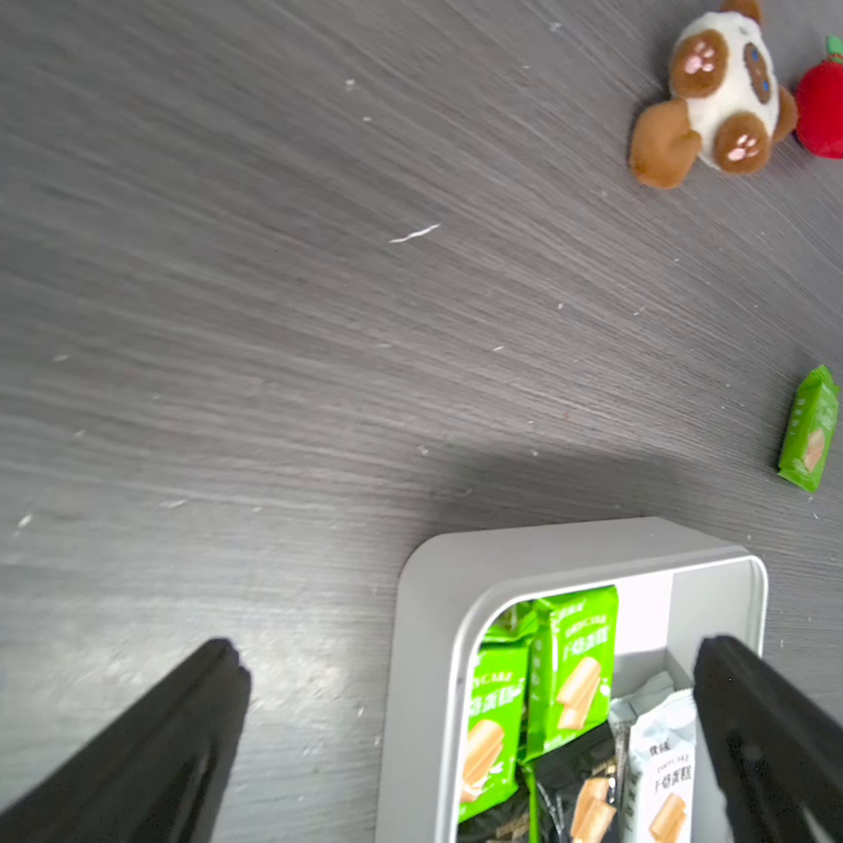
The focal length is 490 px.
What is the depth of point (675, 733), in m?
0.26
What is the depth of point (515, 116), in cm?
22.6
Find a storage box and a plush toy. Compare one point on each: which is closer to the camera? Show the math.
Storage box: at (691, 584), depth ≈ 28.9 cm
Plush toy: at (726, 116), depth ≈ 25.6 cm
Depths: 25.6 < 28.9
Closer to the camera: plush toy
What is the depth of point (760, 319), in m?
0.34
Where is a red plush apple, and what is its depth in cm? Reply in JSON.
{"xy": [836, 93], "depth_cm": 32.2}
